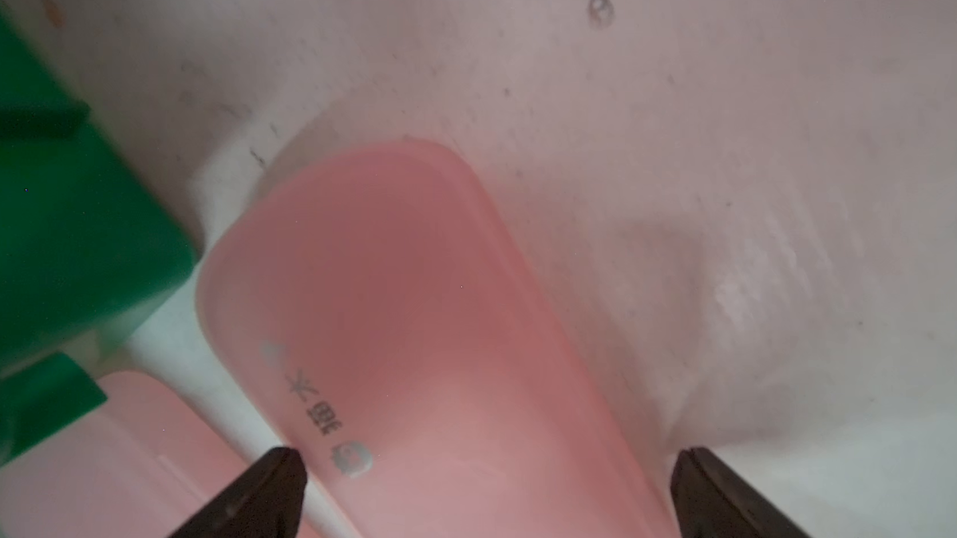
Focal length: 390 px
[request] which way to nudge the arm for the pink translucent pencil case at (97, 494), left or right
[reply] left
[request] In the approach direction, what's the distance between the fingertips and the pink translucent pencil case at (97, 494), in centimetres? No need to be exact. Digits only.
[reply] 2
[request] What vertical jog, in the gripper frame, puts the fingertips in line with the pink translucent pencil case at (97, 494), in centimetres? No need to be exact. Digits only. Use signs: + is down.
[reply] 4
